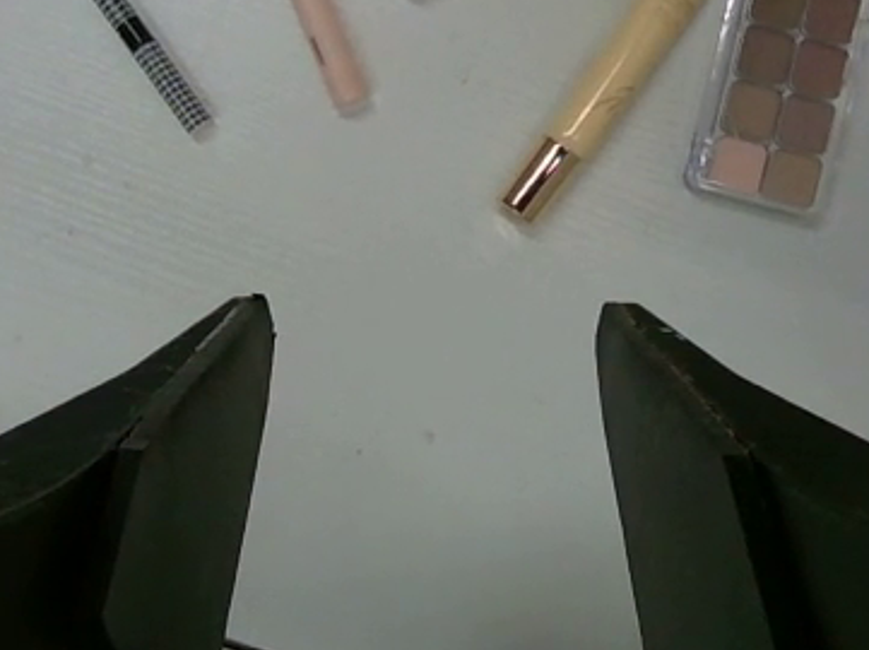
Query: If the loose makeup were moved farther out on its current side of the gripper, which way would it go in the image, right or left?
Result: right
Query: If this image were spun half a turn, would the gripper appear left of the loose makeup?
Result: no
